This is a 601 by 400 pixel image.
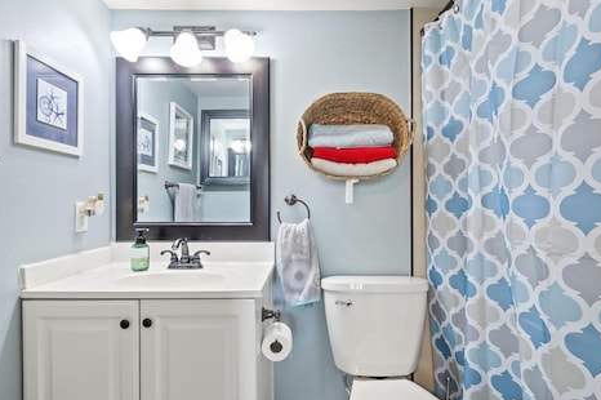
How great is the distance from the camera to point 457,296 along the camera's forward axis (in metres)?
1.49

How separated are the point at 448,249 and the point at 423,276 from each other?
0.24 meters

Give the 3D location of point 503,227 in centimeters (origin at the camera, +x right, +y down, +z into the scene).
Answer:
(66, 9, 116)

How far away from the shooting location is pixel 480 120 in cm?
129

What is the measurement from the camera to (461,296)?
4.83 feet

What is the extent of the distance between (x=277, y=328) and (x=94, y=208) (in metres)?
0.96

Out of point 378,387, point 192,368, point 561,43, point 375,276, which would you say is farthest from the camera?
point 375,276

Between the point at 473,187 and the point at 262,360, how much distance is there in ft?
3.38

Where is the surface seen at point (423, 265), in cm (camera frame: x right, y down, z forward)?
(61, 32, 174)

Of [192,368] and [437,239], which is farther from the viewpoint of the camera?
[437,239]

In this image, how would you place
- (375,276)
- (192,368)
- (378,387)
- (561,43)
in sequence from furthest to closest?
(375,276) > (378,387) > (192,368) > (561,43)

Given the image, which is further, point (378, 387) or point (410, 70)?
point (410, 70)

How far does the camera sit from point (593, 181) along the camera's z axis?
80 cm

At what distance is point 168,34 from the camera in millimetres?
1651

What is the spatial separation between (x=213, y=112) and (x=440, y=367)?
1.62m

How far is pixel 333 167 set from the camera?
1.68 meters

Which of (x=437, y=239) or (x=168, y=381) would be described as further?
(x=437, y=239)

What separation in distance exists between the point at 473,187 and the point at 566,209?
0.47 m

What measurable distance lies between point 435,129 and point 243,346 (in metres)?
1.24

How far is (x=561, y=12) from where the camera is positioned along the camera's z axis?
0.89 meters

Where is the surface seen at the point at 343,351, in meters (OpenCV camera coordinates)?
(0.19, 0.67, 1.58)

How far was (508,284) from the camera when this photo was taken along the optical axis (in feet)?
3.83

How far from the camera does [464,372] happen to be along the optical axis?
1367 millimetres
